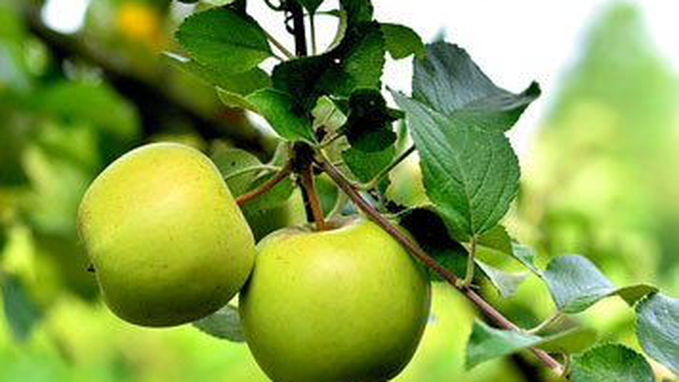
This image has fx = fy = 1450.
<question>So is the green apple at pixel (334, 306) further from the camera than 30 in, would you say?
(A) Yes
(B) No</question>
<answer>B</answer>
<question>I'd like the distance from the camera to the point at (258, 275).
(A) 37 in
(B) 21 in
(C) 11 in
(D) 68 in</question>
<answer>B</answer>
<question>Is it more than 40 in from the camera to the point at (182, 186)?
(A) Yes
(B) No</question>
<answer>B</answer>
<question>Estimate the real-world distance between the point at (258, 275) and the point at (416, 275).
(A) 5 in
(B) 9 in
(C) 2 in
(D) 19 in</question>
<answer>C</answer>
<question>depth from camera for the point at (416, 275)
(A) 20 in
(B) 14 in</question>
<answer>A</answer>
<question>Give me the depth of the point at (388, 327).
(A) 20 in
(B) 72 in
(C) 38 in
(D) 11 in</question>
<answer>A</answer>
